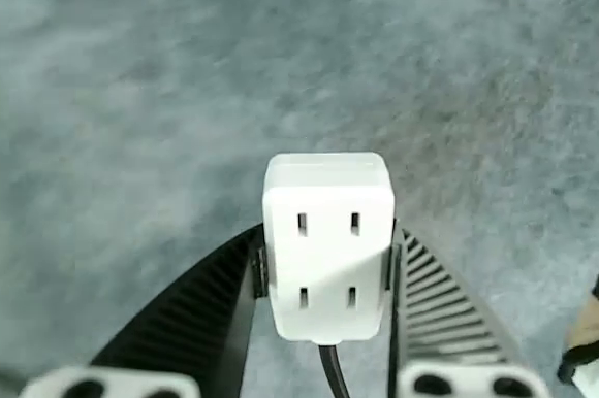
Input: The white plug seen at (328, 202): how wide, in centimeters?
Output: 3.0 cm
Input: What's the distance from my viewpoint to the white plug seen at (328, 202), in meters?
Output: 0.107 m
